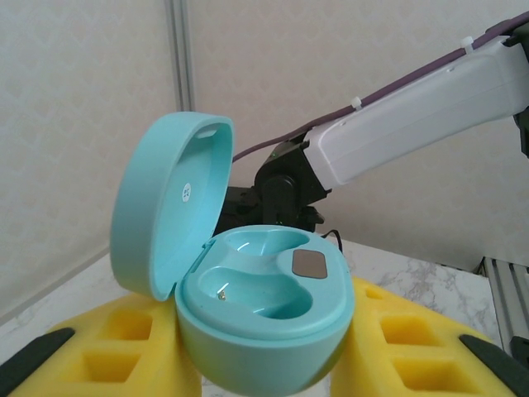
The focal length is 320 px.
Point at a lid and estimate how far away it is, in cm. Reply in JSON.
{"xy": [151, 251], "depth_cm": 5.7}
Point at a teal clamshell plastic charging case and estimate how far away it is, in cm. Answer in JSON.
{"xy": [263, 294], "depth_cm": 7.6}
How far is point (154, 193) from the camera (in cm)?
5.4
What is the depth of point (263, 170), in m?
0.32
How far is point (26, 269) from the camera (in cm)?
55.2
